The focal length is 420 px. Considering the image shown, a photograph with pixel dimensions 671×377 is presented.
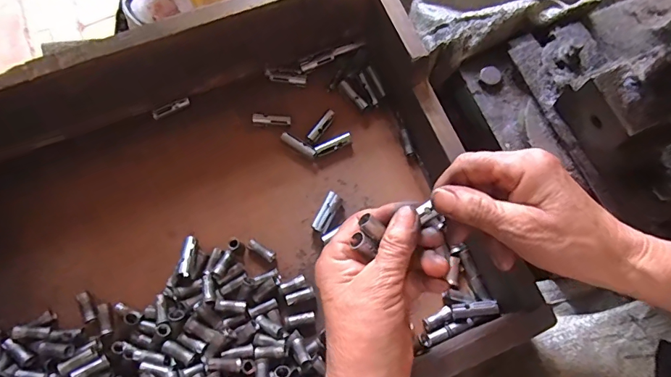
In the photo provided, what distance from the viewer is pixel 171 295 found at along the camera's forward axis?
347 millimetres

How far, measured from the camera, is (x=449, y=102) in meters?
0.44

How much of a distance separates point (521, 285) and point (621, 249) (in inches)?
3.57

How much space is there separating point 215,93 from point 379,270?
261 mm

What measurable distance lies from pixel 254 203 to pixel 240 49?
0.15 meters

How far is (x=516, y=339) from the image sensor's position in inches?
12.06

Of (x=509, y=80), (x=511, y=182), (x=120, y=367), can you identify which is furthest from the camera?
(x=509, y=80)

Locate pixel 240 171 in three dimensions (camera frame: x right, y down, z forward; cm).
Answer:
(-9.1, -1.6, 40.0)

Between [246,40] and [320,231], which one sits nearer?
[320,231]

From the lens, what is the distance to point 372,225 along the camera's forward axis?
0.920ft

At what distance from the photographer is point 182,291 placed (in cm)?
34.3

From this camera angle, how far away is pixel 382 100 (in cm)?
41.3

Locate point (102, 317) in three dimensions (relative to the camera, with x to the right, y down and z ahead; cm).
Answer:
(-19.1, 10.5, 34.1)

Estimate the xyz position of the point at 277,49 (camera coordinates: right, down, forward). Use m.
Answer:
(-0.058, -0.139, 0.417)

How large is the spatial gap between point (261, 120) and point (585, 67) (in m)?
0.29

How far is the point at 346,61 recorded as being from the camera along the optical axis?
42.5 centimetres

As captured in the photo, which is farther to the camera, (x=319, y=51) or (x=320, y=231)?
(x=319, y=51)

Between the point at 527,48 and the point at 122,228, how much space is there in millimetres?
400

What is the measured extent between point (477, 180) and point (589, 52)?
202 mm

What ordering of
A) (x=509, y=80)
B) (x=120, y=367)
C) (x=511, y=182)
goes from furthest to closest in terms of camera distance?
(x=509, y=80) > (x=120, y=367) > (x=511, y=182)

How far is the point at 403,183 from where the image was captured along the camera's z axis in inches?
15.45

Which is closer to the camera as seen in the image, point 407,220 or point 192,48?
point 407,220

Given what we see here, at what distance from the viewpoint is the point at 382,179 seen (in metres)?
0.39
